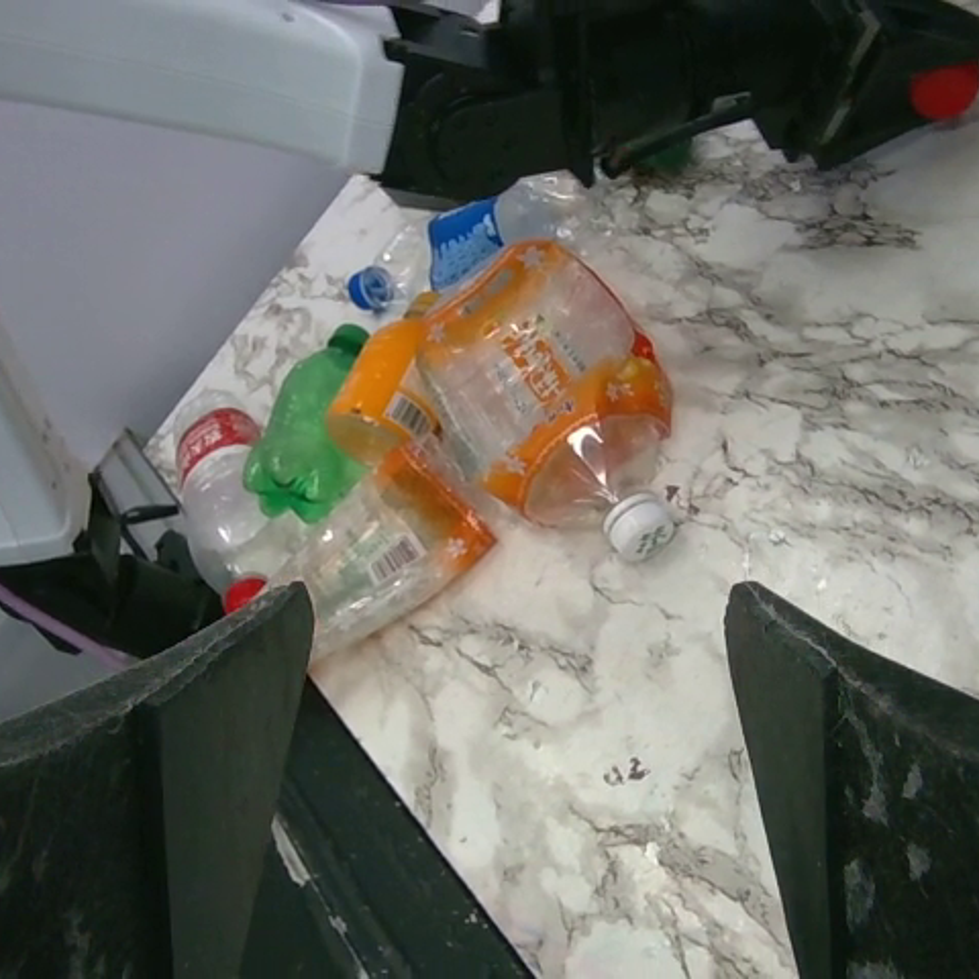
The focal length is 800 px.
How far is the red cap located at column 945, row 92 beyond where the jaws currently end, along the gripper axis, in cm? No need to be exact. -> 32 centimetres more.
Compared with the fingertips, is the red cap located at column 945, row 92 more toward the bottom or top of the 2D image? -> The red cap located at column 945, row 92 is closer to the top edge than the fingertips.
